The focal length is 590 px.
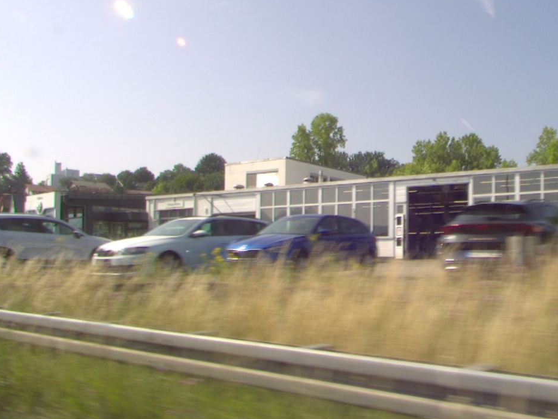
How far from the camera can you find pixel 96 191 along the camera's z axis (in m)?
46.9

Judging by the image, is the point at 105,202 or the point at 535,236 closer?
the point at 535,236

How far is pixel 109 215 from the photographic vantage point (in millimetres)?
47705

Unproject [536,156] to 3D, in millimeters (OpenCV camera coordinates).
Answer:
(34098, -6926, 73914)

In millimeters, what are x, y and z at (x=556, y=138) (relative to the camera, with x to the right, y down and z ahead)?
(32520, -8212, 65087)

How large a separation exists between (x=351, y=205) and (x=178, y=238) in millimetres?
26182

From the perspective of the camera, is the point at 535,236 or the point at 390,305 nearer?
the point at 390,305

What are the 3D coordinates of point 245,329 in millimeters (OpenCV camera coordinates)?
(-309, 1147, 5958)

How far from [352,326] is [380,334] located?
0.59 m

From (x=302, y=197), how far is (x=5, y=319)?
35.7m

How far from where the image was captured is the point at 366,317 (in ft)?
16.3

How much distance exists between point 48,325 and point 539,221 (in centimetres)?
654

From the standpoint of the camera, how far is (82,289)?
22.6 feet

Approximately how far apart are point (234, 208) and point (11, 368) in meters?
35.6

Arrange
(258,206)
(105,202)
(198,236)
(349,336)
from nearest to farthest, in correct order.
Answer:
1. (349,336)
2. (198,236)
3. (258,206)
4. (105,202)

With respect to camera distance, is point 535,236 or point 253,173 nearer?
point 535,236

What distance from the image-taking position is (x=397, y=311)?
5486 millimetres

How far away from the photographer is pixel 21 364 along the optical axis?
612cm

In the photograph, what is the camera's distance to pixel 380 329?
532 cm

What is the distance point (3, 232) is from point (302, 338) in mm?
12876

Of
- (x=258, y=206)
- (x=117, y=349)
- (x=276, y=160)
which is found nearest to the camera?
(x=117, y=349)

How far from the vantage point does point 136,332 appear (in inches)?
206

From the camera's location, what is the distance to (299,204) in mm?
37039
